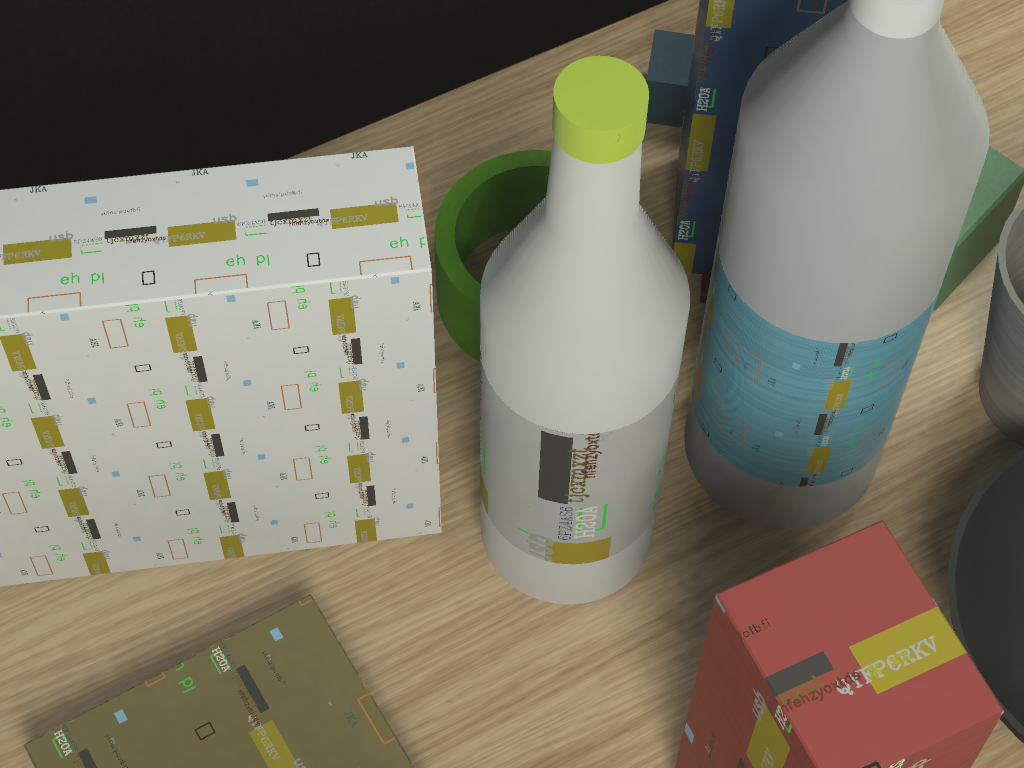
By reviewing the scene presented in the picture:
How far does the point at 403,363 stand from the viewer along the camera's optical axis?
0.769 m

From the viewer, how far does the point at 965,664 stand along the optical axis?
2.196 ft

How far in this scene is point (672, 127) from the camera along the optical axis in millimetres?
1012

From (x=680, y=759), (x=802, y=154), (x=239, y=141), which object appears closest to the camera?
(x=802, y=154)

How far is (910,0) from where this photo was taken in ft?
2.126

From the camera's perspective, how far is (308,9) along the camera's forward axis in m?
1.390

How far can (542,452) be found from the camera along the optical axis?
2.521 feet

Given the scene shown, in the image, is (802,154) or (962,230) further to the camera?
(962,230)

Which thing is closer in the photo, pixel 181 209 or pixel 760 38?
pixel 181 209

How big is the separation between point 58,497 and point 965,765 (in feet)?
1.207

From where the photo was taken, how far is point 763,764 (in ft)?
2.314

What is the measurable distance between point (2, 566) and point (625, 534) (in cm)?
26.4

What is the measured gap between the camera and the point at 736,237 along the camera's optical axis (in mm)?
756

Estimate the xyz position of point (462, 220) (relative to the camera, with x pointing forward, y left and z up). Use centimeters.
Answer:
(93.7, 2.3, 7.5)

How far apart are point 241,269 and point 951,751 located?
0.292 meters

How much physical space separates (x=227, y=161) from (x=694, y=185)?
643 millimetres

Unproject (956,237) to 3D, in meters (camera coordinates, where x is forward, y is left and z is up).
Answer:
(0.746, -0.162, 0.053)

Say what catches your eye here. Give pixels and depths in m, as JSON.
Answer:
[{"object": "bottle", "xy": [580, 355], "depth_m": 0.712}]
